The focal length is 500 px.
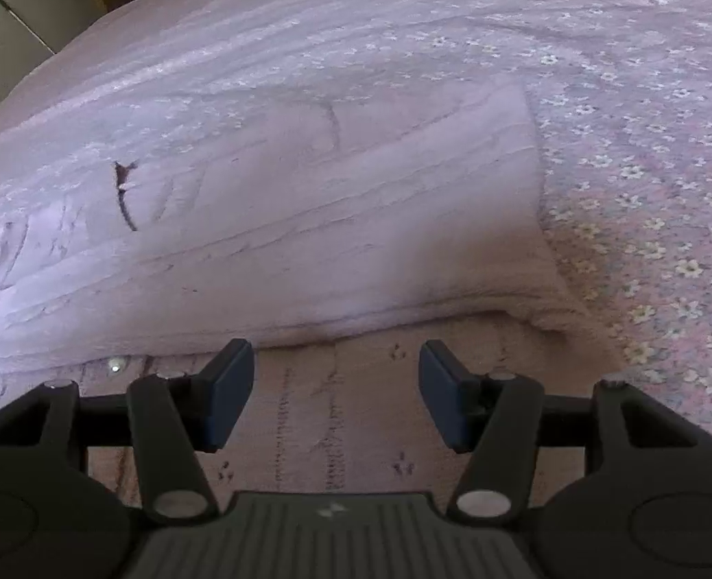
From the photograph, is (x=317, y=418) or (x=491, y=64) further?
(x=491, y=64)

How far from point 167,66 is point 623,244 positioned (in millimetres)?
585

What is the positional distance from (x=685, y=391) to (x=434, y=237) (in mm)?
138

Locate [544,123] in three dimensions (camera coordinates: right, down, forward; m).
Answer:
(0.115, -0.098, 0.284)

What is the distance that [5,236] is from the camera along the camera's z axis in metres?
0.385

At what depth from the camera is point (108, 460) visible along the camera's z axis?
18.6cm

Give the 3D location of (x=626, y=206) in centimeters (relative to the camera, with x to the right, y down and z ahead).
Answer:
(13.3, -3.7, 22.3)

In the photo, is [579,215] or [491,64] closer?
[579,215]

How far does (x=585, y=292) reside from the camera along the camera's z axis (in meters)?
0.202

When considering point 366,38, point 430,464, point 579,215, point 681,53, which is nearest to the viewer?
point 430,464

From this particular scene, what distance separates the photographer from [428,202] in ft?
0.870

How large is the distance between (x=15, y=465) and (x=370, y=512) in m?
0.049

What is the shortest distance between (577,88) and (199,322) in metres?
0.275

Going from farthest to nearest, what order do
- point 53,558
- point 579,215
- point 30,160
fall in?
1. point 30,160
2. point 579,215
3. point 53,558

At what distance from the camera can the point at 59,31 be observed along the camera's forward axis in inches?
88.40

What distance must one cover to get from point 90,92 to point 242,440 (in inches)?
25.01

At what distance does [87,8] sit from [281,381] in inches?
127.91

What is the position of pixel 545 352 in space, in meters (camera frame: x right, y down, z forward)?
(0.074, 0.026, 0.189)

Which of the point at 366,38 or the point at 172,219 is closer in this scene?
the point at 172,219

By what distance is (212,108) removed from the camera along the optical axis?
0.441 meters

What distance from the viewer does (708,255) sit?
0.189 meters

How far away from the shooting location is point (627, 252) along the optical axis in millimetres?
207

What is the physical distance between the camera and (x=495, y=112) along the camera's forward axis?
0.304m
